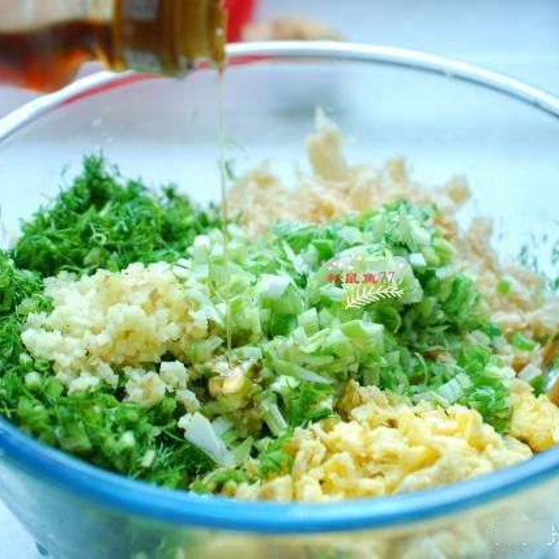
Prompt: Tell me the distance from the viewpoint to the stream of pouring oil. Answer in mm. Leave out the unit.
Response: 486

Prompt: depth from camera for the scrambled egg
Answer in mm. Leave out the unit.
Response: 419

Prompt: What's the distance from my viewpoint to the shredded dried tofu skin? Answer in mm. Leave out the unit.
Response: 552

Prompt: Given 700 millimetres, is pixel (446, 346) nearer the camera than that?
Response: yes

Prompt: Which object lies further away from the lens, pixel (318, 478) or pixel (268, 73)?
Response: pixel (268, 73)

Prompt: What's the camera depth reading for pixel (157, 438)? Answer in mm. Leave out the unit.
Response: 436

